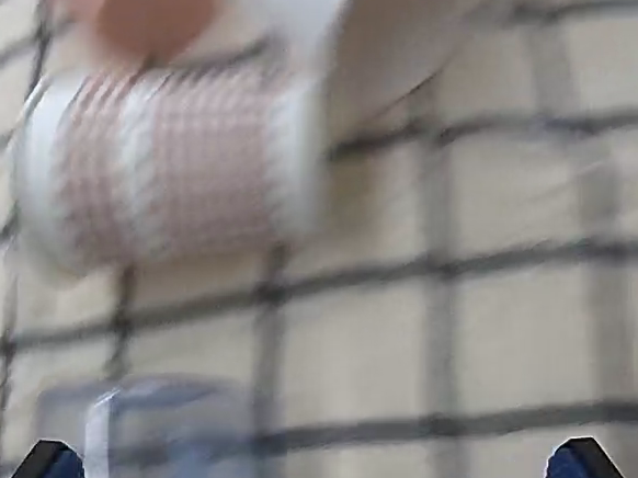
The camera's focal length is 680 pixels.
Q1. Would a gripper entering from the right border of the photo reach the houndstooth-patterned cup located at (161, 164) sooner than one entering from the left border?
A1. No.

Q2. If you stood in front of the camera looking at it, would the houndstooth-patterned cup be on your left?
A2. No.

